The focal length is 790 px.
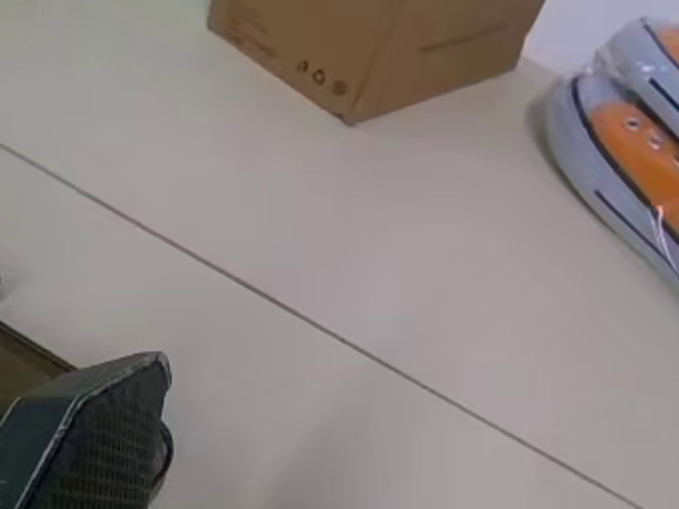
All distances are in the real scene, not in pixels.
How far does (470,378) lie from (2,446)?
0.914 feet

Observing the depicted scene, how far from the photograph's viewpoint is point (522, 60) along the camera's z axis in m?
0.646

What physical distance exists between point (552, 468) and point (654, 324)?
15.7cm

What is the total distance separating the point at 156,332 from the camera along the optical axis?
289 millimetres

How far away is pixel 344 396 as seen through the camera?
295 mm

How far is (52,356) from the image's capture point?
0.241 metres

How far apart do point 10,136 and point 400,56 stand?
21.8 cm

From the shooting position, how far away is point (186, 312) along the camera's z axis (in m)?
0.303

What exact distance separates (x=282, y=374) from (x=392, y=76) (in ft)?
0.788

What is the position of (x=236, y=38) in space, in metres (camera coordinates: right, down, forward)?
(-0.061, -0.128, 0.487)

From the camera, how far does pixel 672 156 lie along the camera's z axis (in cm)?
44.2

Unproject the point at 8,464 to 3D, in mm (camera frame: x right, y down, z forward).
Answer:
(-28, 18, 66)

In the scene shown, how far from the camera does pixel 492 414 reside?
31.8cm

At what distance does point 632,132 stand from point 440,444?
0.254 m

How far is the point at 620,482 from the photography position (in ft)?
1.027

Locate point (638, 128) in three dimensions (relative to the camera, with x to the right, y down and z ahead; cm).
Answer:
(17.0, -7.1, 46.1)

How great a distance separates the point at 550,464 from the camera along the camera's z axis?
30.6 centimetres

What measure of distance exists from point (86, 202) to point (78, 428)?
0.284 meters
